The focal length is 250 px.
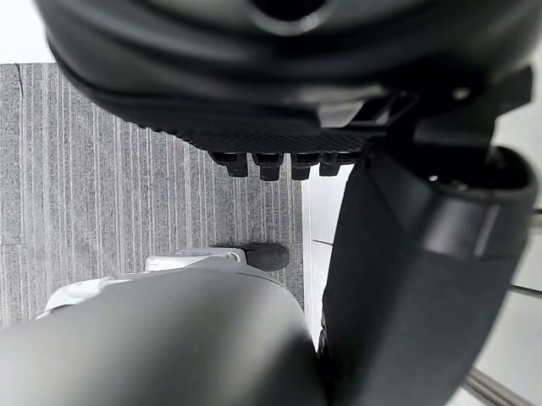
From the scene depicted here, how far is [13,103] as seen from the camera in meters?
0.561

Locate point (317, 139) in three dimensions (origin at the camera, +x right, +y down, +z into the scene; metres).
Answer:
(0.009, -0.021, 0.069)

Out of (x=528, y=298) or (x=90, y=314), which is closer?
(x=90, y=314)

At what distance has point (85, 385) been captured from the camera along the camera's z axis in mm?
51

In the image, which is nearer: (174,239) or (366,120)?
(366,120)

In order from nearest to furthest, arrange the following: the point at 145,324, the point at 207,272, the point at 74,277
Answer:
1. the point at 145,324
2. the point at 207,272
3. the point at 74,277

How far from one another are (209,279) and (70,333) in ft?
0.129

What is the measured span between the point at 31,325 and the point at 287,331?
0.235ft

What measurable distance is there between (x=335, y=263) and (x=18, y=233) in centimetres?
78.5

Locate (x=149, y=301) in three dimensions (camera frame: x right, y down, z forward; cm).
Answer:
(-4.0, 2.5, 7.4)

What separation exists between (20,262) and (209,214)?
0.433m

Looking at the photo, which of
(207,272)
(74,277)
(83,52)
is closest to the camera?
(83,52)

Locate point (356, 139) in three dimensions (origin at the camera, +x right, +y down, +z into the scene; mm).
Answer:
(19, -20, 65)

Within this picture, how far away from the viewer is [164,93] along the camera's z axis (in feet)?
0.167

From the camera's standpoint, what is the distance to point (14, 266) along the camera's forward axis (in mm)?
552

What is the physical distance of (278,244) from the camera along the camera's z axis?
61.2cm

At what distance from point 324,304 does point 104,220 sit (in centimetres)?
65.8

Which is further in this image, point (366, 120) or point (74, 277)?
point (74, 277)

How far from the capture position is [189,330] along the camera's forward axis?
2.70 inches

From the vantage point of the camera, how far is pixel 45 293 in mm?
559

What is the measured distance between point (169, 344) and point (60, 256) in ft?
2.289

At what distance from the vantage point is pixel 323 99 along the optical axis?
0.166 feet

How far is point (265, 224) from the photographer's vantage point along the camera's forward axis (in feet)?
2.025
